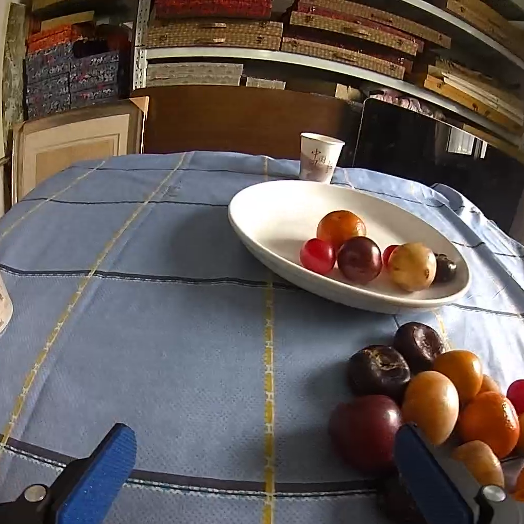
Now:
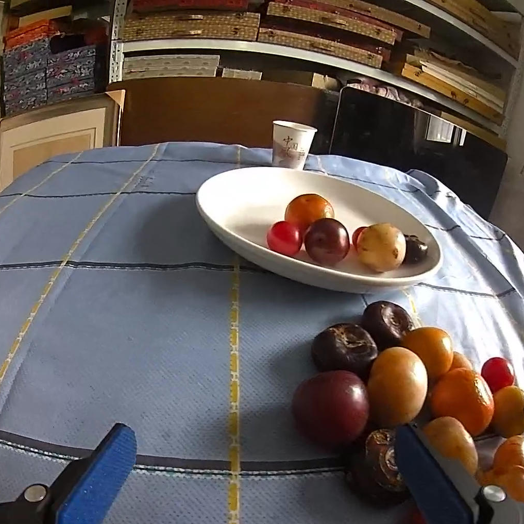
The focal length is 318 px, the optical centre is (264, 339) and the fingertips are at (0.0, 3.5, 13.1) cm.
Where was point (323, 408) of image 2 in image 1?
[360, 432]
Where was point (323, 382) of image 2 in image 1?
[361, 406]
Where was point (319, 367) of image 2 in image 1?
[354, 389]
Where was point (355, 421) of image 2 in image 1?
[391, 445]
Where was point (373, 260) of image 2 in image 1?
[404, 280]
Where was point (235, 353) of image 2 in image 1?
[270, 373]
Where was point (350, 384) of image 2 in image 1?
[386, 408]
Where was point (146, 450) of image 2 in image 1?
[180, 469]
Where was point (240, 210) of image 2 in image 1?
[271, 224]
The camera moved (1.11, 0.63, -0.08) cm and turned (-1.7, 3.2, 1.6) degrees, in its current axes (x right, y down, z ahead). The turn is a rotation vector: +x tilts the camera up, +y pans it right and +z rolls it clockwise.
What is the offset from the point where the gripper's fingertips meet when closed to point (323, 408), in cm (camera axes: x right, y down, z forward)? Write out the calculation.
In image 1: (360, 432)
Lens distortion: too large to triangulate
Estimated depth: about 14.7 cm
Right of the camera = (x - centre x) * depth / focal length = (323 - 264) * 14.7 / 318 = 2.7 cm
Down from the camera = (y - centre y) * depth / focal length = (408 - 339) * 14.7 / 318 = 3.2 cm
Offset = (right, down, depth) - fingertips = (2.7, 3.2, 14.7) - (0.0, 3.5, 13.1) = (2.7, -0.3, 1.6) cm
If I closed now, would that point be between the fingertips? no
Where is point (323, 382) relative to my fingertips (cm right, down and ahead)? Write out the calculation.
In image 1: (361, 406)
Lens distortion: too large to triangulate
Estimated depth: about 15.2 cm
Right of the camera = (x - centre x) * depth / focal length = (323 - 264) * 15.2 / 318 = 2.8 cm
Down from the camera = (y - centre y) * depth / focal length = (382 - 339) * 15.2 / 318 = 2.1 cm
Offset = (right, down, depth) - fingertips = (2.8, 2.1, 15.2) - (0.0, 3.5, 13.1) = (2.8, -1.4, 2.1) cm
If I closed now, would that point be between the fingertips? no
